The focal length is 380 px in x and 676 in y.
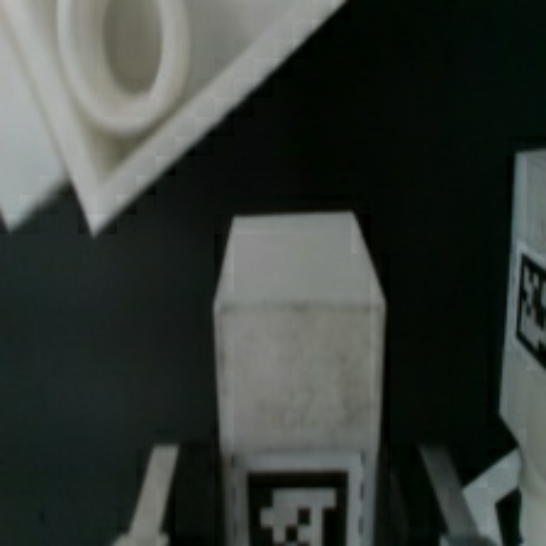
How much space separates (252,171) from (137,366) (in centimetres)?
6.5

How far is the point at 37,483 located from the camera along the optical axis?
16.4cm

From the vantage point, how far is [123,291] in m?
0.152

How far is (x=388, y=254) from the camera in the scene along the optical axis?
155 mm

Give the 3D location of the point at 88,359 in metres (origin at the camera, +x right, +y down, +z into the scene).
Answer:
(-0.076, 0.021, 0.156)

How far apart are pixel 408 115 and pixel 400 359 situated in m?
0.057

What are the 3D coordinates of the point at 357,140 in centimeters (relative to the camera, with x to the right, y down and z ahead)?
(3.1, -2.8, 14.7)

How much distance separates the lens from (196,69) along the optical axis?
13.7cm

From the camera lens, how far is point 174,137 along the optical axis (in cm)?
11.8

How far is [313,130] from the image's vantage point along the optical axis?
14.6cm

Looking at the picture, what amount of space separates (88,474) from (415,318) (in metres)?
0.143

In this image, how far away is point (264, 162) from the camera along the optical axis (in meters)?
0.147

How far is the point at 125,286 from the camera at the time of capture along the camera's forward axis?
15.2 centimetres

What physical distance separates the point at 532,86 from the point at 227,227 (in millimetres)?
121

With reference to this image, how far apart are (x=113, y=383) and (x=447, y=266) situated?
0.139 metres

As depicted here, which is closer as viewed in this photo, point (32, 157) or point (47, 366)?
point (32, 157)

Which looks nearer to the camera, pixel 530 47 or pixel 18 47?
pixel 18 47

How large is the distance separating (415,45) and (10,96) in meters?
0.135

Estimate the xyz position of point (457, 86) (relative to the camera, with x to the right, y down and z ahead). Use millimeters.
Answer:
(68, -39, 145)

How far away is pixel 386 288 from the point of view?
0.515 feet

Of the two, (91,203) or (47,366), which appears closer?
(91,203)
